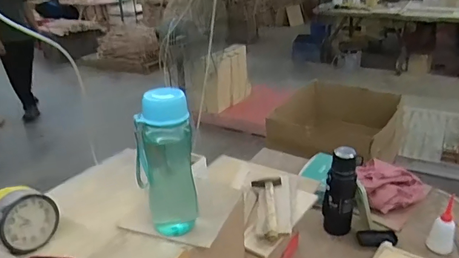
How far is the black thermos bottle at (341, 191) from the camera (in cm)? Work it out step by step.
Endpoints: (346, 146), (333, 235)
Physical size ≈ 26.1 cm
Apparent size = √((346 − 333)² + (235 − 146)²) = 90 px
Focal length ≈ 410 px
Distance from the camera = focal length × physical size / apparent size = 410 × 26.1 / 90 = 118.9 cm
